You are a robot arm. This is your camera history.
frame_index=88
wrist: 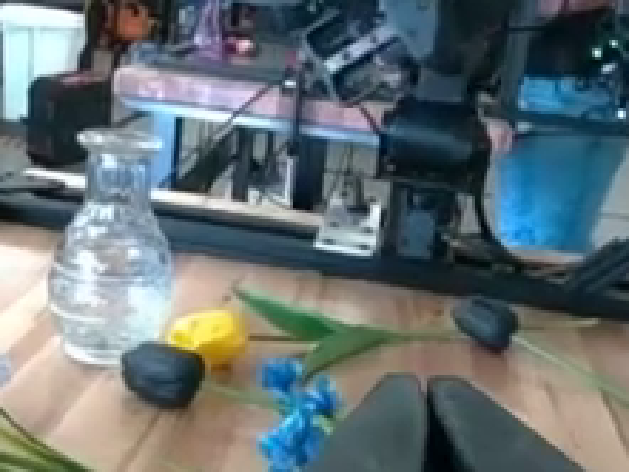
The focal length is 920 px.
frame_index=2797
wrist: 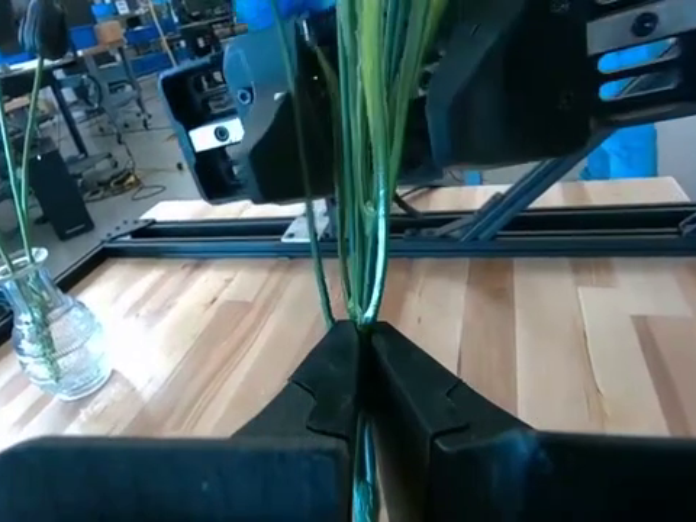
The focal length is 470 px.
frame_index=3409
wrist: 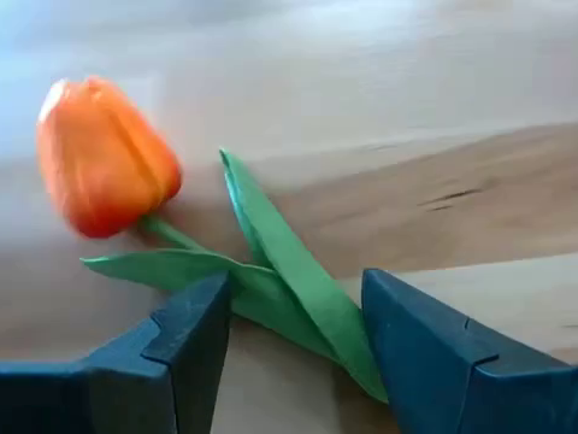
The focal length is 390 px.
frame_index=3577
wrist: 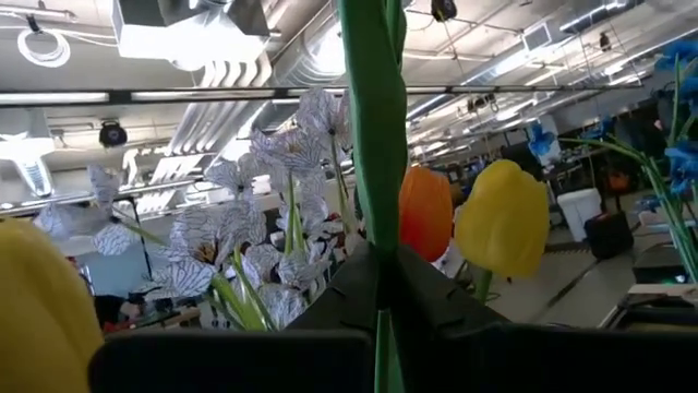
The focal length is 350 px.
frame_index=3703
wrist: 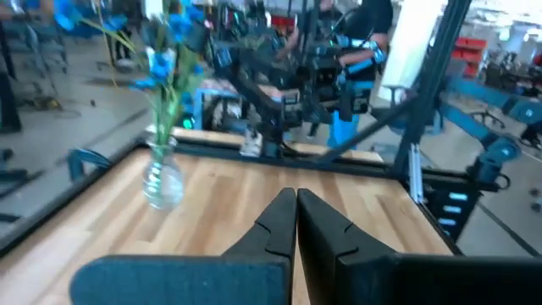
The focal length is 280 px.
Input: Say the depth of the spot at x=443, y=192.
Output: 0.768 metres
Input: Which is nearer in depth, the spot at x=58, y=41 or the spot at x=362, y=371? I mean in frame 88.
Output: the spot at x=362, y=371
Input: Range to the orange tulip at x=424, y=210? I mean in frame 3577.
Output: 0.151 metres
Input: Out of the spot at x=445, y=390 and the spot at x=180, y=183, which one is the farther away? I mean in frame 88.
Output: the spot at x=180, y=183
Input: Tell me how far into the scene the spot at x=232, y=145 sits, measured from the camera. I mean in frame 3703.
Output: 0.804 metres
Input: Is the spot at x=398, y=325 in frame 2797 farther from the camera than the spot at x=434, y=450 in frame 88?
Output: yes
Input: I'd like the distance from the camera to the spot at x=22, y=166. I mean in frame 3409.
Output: 0.133 metres
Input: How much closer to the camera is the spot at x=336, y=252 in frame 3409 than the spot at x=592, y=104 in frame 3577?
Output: 4.995 metres
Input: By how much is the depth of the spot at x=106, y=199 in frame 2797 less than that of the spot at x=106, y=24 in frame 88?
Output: 1.498 metres
